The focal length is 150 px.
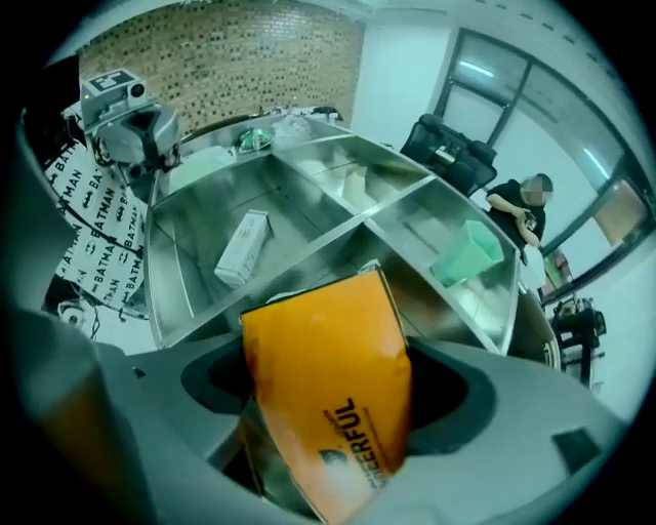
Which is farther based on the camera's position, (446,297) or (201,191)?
(201,191)

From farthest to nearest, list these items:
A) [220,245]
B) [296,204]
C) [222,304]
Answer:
[296,204] > [220,245] > [222,304]

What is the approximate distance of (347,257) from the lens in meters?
0.195

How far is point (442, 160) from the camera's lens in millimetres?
1411

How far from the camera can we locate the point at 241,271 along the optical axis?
0.168 meters

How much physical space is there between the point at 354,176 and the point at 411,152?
1.882m

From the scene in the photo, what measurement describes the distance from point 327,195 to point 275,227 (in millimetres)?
111

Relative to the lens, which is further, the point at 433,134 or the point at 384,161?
the point at 433,134

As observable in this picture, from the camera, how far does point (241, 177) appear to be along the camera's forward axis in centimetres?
22.0

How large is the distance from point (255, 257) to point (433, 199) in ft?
1.061

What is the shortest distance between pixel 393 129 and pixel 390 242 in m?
2.949

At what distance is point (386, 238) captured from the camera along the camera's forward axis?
0.460 feet

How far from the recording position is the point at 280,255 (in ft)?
0.714

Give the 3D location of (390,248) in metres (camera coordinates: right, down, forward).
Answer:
(0.057, -0.011, 0.140)

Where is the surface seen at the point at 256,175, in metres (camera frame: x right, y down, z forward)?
(-0.128, -0.149, 0.236)

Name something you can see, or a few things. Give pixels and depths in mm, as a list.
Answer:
- small white carton (243,246): 179 mm

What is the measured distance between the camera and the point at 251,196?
261mm

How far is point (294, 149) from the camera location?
0.801 feet
